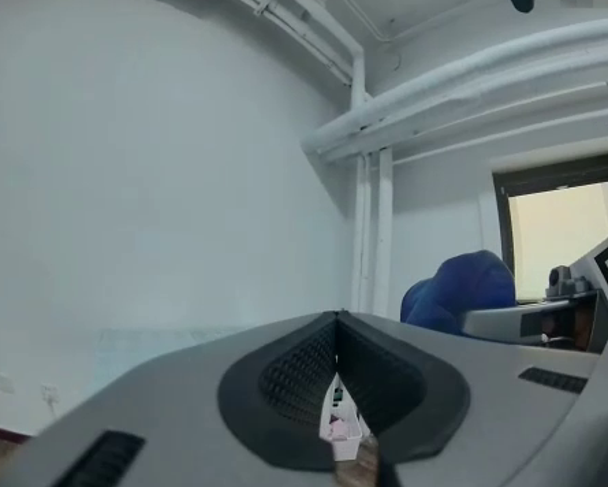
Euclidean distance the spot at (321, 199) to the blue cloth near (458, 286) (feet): 5
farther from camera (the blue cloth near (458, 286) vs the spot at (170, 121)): spot at (170, 121)
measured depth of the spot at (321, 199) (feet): 5
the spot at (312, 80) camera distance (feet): 5
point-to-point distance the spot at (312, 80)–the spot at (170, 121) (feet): 4
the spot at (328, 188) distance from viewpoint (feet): 5
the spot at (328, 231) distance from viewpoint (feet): 5
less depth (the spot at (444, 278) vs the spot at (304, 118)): spot at (444, 278)
